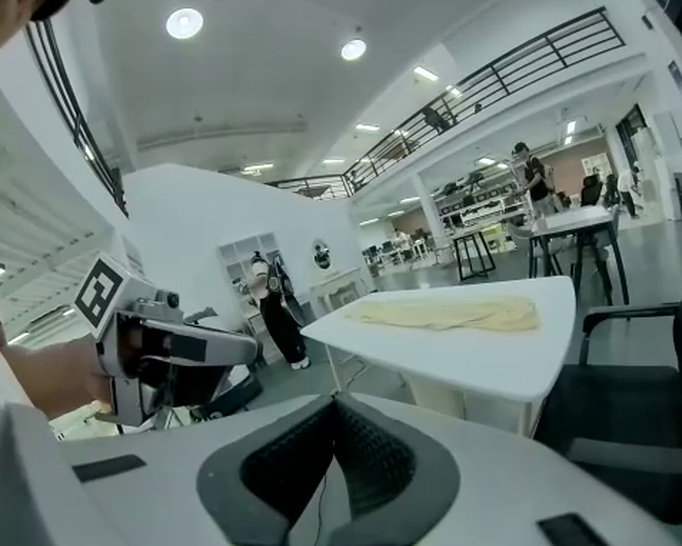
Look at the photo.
- depth reading for point (358,293): 4.50 m.
- point (140,247) camera depth: 2.47 m.
- camera-to-point (466,187) distance: 4.36 m.
- depth reading for point (309,250): 4.14 m.
- point (190,257) distance to camera: 2.85 m.
- true distance point (195,260) to point (190,257): 0.08 m.
- point (215,272) depth: 3.03 m.
- distance from point (140,247) to point (358,293): 3.93 m.
